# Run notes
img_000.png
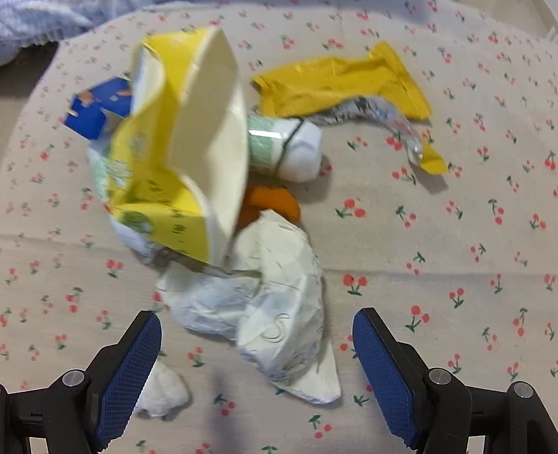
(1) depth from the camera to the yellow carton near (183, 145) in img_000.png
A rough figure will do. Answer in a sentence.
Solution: That's 0.12 m.
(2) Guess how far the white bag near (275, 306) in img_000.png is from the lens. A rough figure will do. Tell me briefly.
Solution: Estimated at 0.12 m.
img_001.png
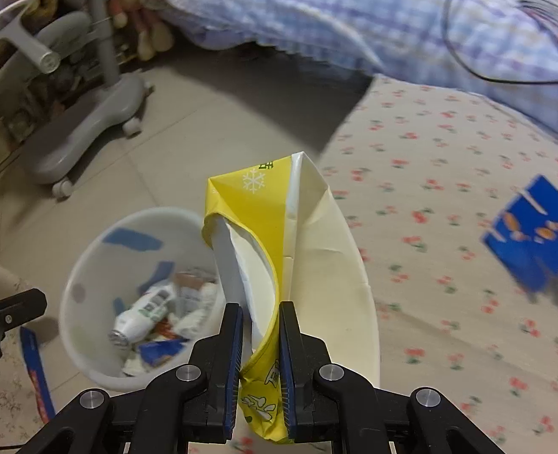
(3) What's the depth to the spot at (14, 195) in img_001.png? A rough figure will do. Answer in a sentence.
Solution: The camera is 0.93 m from the spot at (14, 195) in img_001.png.
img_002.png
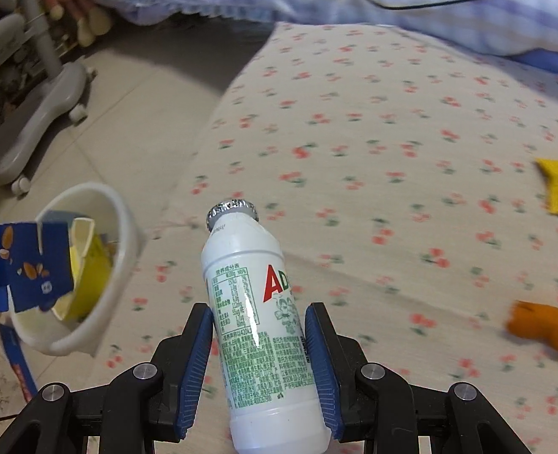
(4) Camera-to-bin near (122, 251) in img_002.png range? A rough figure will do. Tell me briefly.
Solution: Roughly 0.22 m from the viewpoint.
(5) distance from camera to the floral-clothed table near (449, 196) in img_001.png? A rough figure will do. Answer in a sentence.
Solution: Its depth is about 0.22 m.
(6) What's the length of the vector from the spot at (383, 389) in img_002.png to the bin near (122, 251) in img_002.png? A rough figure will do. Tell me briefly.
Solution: Roughly 0.23 m in a straight line.
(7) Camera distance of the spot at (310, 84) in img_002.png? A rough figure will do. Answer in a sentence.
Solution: That's 0.27 m.
